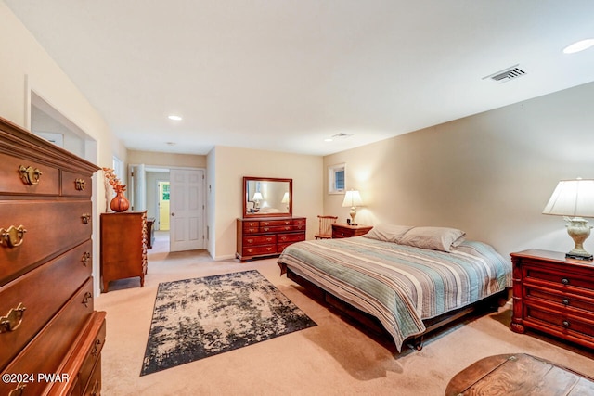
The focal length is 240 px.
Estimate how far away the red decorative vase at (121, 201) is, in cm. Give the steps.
Opposite edges: (119, 192), (119, 212)
Physical span ~ 28.3 cm
Apparent span = 212 - 192 = 20 px
Depth = focal length * physical span / apparent span = 240 * 28.3 / 20 = 339.6 cm
